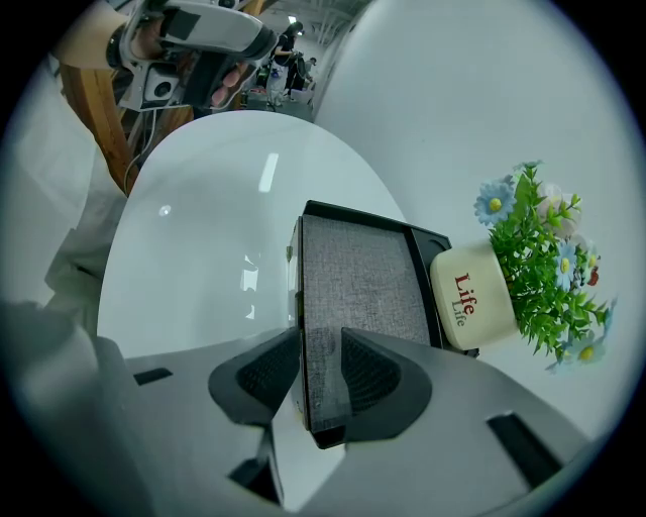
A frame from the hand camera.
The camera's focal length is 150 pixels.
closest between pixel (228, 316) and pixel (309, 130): pixel (228, 316)
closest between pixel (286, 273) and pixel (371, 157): pixel (286, 273)
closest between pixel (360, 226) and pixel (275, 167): pixel (360, 226)
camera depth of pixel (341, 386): 4.4 inches
